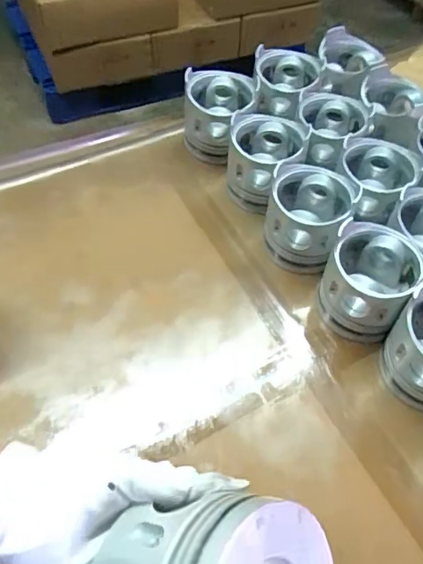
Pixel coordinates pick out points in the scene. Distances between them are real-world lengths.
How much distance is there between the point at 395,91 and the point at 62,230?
53.7 cm

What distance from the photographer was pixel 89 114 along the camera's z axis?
7.100 feet

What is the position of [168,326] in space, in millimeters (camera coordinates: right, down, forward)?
(-52, 55, 622)

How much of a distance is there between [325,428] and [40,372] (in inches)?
12.27

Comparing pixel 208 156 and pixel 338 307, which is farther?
pixel 208 156

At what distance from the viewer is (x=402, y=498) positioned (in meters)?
0.488

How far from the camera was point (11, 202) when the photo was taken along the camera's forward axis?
2.387ft

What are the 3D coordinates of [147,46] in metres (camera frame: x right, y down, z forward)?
(-0.259, -0.957, 2.045)

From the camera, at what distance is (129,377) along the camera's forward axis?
1.852 ft

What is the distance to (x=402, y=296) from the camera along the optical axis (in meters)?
0.514

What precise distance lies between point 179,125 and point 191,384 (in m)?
0.453

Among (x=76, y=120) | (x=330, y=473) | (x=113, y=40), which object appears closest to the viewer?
(x=330, y=473)

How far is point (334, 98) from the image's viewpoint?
0.732 m

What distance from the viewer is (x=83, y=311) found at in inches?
24.62

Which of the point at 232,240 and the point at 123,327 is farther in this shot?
the point at 232,240

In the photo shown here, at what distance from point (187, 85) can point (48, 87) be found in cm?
168.2

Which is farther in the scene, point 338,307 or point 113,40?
point 113,40

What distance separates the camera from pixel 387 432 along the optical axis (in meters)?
0.523

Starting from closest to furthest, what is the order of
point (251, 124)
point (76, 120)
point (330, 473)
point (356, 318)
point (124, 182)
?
point (330, 473), point (356, 318), point (251, 124), point (124, 182), point (76, 120)

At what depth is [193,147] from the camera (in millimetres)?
783

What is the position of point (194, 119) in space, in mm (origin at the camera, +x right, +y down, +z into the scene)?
(-24, -238, 735)

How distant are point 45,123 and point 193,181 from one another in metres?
1.718

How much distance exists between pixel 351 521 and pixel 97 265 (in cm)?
43.1
